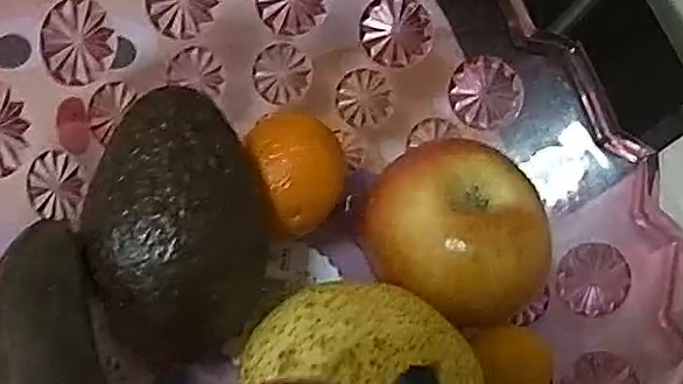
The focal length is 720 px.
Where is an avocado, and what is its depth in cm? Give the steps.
Pixel: (173, 223)
Edge pixels: (134, 101), (217, 359)
Size in pixels = sqrt((217 - 134)^2 + (359 - 101)^2) = 271 px
Physical size ≈ 8.0 cm
Distance from the camera = focal length * physical size / size in pixels = 720 * 8.0 / 271 = 21.3 cm
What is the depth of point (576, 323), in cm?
25.2
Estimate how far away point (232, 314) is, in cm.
20.6
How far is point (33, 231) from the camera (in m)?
0.188
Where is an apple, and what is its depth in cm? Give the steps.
Pixel: (458, 229)
Edge pixels: (376, 177), (547, 280)
Size in pixels = sqrt((547 - 376)^2 + (280 - 177)^2) = 200 px
Physical size ≈ 6.6 cm
Distance from the camera = focal length * physical size / size in pixels = 720 * 6.6 / 200 = 23.8 cm
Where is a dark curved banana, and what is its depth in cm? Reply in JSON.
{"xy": [39, 363], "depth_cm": 16.7}
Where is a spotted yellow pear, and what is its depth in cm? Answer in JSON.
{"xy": [347, 340], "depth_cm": 18.8}
